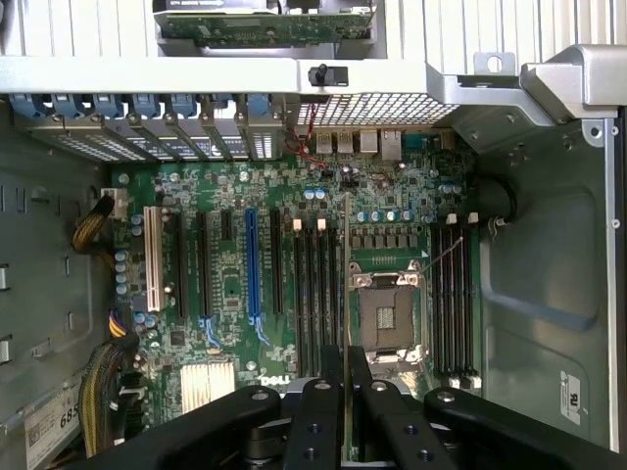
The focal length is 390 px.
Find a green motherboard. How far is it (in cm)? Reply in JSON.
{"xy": [256, 232], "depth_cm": 32.8}
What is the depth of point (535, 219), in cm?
27.9
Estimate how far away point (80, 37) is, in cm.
33.7
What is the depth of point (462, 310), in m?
0.354
